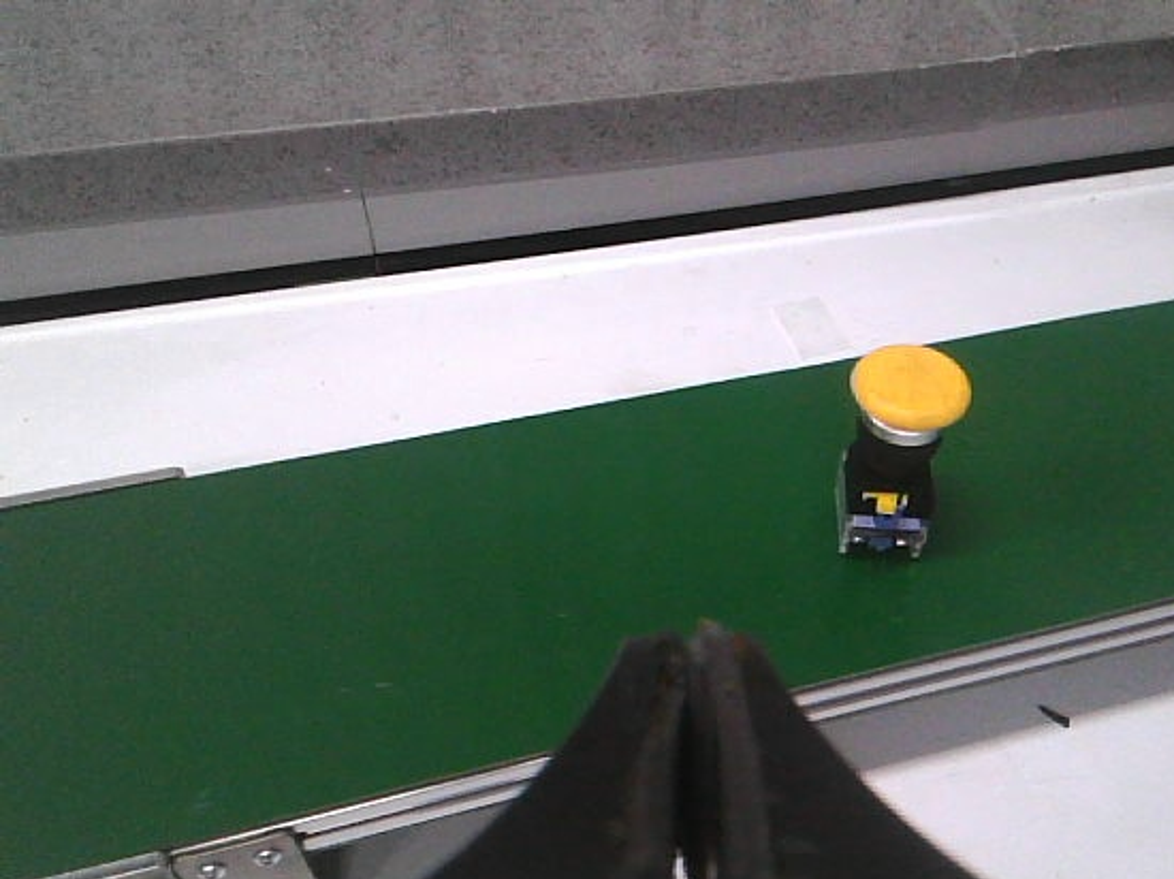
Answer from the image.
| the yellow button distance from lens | 334 mm. |
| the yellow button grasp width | 37 mm. |
